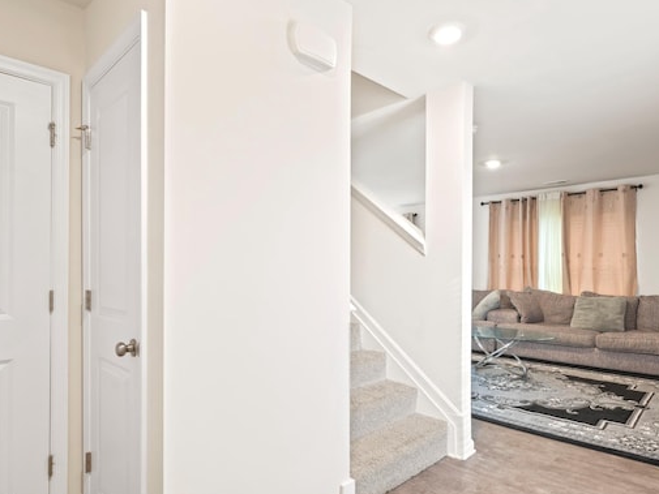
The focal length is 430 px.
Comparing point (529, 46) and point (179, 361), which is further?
point (529, 46)

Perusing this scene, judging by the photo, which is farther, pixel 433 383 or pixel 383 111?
pixel 383 111

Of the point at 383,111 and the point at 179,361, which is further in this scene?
the point at 383,111

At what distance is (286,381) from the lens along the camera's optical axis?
163cm

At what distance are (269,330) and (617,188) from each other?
5891mm

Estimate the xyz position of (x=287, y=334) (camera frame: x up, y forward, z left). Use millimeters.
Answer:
(-338, 1646, 160)

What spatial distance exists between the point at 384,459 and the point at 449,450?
2.03ft

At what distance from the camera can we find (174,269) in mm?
1341

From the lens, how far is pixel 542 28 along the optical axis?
6.72ft

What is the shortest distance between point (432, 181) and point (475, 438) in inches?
69.5

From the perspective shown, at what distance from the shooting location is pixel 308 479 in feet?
5.53

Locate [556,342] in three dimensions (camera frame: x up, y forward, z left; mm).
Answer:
(-1129, 4954, -2693)

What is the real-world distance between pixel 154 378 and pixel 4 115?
51.3 inches

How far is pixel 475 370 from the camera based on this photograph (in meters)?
4.59

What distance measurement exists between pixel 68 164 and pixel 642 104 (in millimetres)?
3655

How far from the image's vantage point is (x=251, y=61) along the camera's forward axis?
1.55 metres

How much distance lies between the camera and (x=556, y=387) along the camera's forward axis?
4.00m

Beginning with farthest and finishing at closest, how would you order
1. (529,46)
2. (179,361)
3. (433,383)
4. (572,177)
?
(572,177) → (433,383) → (529,46) → (179,361)

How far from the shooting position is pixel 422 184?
19.4 feet

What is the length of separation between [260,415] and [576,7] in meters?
2.18

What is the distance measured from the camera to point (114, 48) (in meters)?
1.66

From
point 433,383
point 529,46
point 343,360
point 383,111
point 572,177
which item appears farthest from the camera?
point 572,177

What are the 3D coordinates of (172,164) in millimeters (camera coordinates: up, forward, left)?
(258, 1350, 490)
